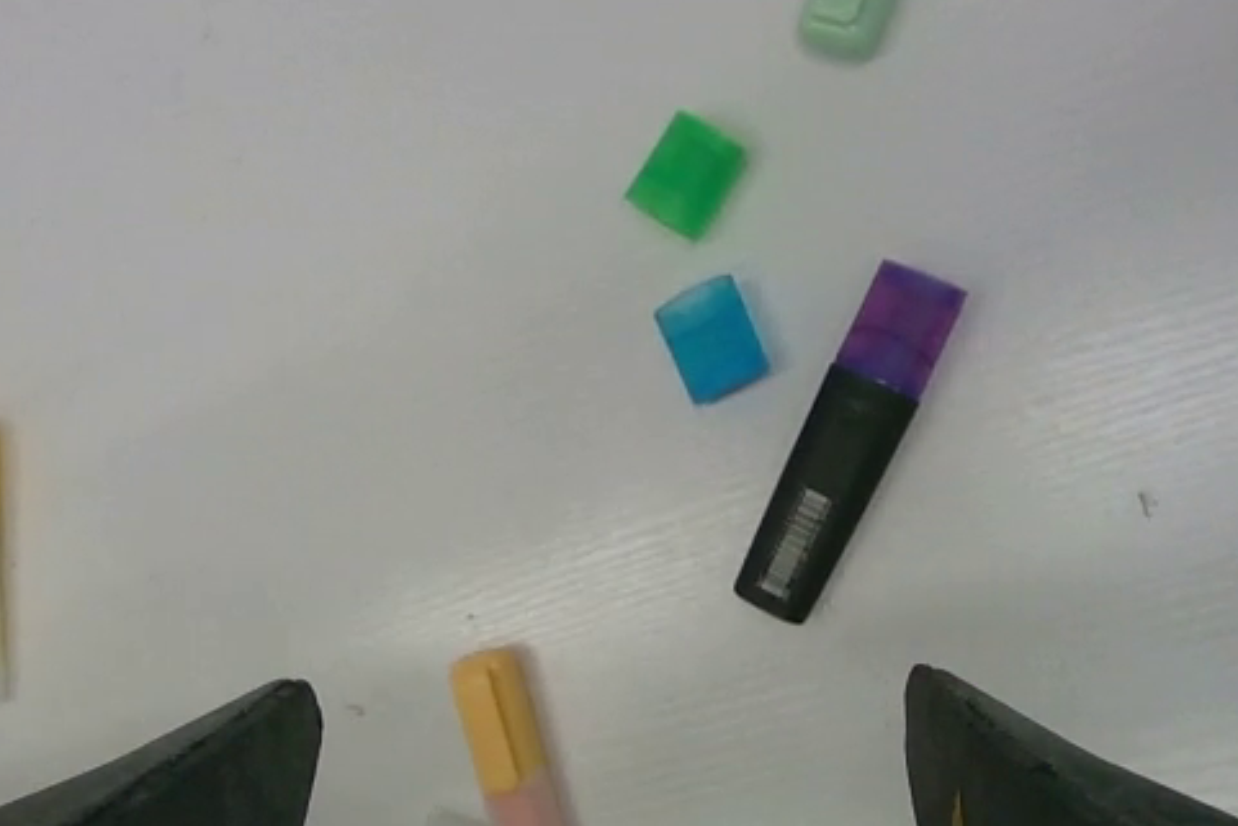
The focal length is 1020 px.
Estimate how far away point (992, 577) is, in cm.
28.7
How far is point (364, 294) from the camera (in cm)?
35.4
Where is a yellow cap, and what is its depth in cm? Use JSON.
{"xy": [492, 721], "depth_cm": 32.5}
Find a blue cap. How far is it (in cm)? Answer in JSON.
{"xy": [711, 340], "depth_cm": 30.0}
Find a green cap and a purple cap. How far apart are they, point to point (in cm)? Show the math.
Green cap: pixel (685, 173), depth ≈ 30.0 cm
Purple cap: pixel (907, 322), depth ≈ 27.7 cm
Difference in the image plane ≈ 7.8 cm
Depth difference = 30.0 − 27.7 = 2.3 cm
Total distance = √(difference in the image plane² + depth difference²) = √(7.8² + 2.3²) = 8.1 cm
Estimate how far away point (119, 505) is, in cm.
39.6
